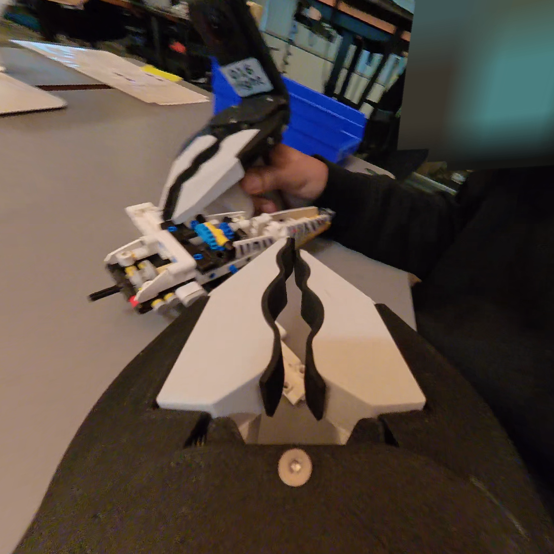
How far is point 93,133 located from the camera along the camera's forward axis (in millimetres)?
390

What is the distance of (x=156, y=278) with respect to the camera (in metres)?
0.171

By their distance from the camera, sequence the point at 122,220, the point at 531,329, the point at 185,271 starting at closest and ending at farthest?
the point at 185,271, the point at 531,329, the point at 122,220

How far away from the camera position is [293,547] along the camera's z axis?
0.137 feet

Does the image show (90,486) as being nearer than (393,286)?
Yes

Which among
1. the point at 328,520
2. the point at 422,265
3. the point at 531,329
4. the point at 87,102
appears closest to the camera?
the point at 328,520

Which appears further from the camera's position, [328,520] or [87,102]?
[87,102]

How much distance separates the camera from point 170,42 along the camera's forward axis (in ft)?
8.023

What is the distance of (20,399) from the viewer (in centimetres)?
15.3

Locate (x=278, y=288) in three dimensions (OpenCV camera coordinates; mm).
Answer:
(1, 4, 104)

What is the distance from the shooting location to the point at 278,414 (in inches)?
7.11

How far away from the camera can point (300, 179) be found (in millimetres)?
283

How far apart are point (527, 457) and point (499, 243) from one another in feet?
0.607

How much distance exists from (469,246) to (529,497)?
12.38 inches

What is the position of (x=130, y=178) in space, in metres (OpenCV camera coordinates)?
(-0.164, -0.113, 0.336)

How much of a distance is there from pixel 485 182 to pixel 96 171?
443 millimetres

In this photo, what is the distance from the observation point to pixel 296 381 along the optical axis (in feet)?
0.625

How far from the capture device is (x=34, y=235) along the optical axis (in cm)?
23.4

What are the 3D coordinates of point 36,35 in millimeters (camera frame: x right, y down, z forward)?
(-2208, -2247, 2803)

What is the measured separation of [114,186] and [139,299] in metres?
0.203

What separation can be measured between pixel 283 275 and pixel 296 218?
0.174m

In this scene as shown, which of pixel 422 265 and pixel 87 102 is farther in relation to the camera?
pixel 87 102

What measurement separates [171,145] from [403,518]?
49.6 cm
